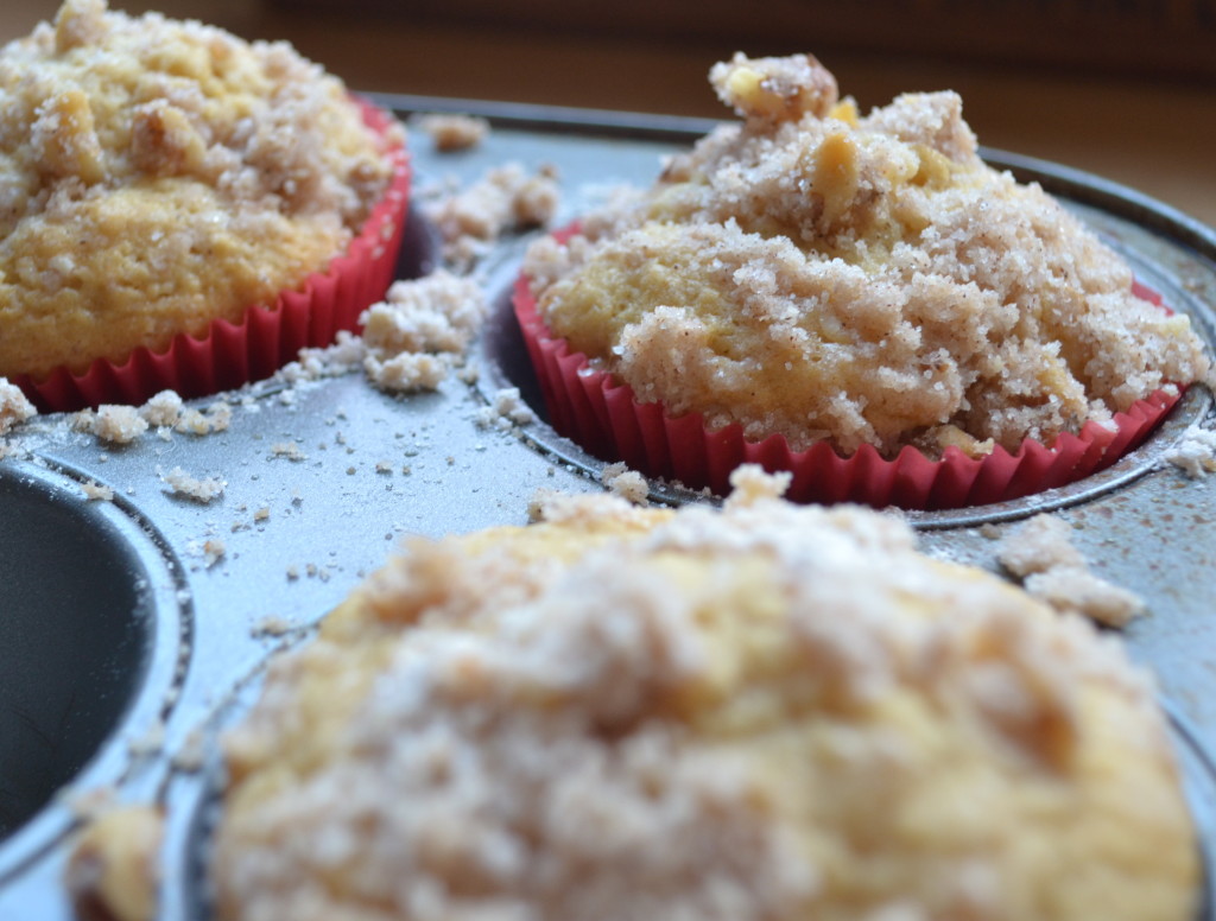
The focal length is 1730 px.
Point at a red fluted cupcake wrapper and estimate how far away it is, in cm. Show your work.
Position in the image: (811, 467)
Endpoints: (549, 408), (1132, 448)
Span in the image = √((1132 - 549)² + (448 - 408)²) = 584 px
Actual span ≈ 6.1 cm
Depth = focal length · actual span / span in the image = 1730 · 6.1 / 584 = 18.1 cm
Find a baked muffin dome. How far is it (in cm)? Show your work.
Position in the image: (856, 284)
Endpoints: (540, 245), (1197, 342)
Span in the image = √((1197 - 540)² + (342 - 245)²) = 664 px
Actual span ≈ 7.0 cm
Depth = focal length · actual span / span in the image = 1730 · 7.0 / 664 = 18.2 cm
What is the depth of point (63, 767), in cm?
17.9
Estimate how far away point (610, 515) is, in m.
0.159
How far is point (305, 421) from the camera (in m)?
0.192
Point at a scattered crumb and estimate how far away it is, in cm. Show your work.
Position in the image: (1064, 573)
Endpoints: (1009, 533), (1129, 620)
Span in the image = √((1129 - 1009)² + (620 - 533)²) = 148 px
Actual span ≈ 1.4 cm
Depth = focal length · actual span / span in the image = 1730 · 1.4 / 148 = 16.4 cm
